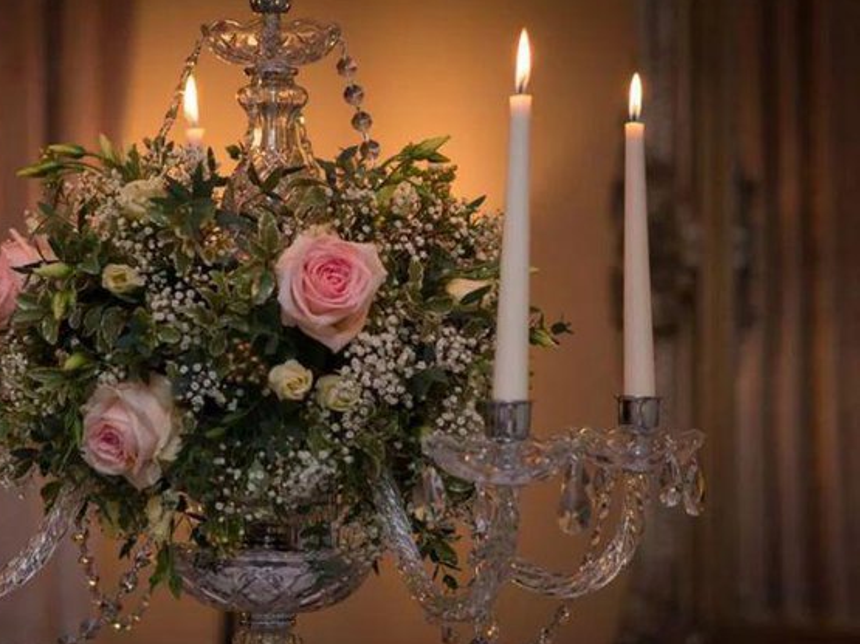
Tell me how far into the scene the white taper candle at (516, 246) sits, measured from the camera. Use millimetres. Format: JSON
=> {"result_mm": 1621}
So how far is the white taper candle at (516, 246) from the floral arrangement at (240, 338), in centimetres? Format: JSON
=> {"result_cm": 27.3}
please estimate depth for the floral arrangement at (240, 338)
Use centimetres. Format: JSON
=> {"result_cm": 182.1}
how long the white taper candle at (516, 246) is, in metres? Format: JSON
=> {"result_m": 0.233}
